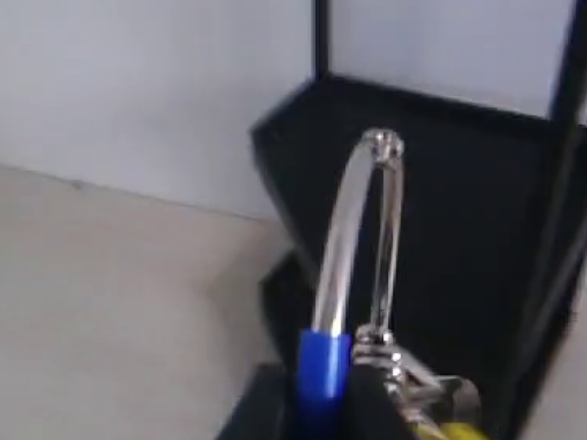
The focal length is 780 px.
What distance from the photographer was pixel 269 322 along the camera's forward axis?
0.643m

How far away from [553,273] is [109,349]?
38.6 centimetres

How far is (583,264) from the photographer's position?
590mm

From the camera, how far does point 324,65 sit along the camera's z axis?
1.998 feet

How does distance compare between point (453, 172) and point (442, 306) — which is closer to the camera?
point (442, 306)

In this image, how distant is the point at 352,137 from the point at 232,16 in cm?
15.8

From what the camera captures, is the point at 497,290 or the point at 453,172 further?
the point at 453,172

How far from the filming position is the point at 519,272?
334mm

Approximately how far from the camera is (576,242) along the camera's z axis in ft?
1.484

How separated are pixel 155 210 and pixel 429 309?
0.463 metres

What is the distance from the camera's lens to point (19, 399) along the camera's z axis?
24.37 inches

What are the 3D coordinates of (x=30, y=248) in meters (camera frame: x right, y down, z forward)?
(-0.259, 0.028, 0.779)

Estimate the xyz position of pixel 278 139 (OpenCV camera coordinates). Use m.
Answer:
(-0.011, -0.060, 0.576)

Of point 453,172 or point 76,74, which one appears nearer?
point 453,172

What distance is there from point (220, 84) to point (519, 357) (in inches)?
16.09

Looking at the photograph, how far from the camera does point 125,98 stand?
74.1cm

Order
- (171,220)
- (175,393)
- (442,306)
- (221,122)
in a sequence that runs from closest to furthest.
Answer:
(442,306), (175,393), (221,122), (171,220)

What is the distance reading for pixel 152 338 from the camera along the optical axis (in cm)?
66.6

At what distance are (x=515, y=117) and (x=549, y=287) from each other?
195mm

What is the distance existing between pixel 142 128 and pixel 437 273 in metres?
0.406

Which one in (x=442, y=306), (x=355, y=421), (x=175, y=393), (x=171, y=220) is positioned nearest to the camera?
(x=355, y=421)

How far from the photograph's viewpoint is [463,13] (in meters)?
0.556

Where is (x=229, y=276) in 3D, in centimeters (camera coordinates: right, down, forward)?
(-5.9, 5.3, 72.5)
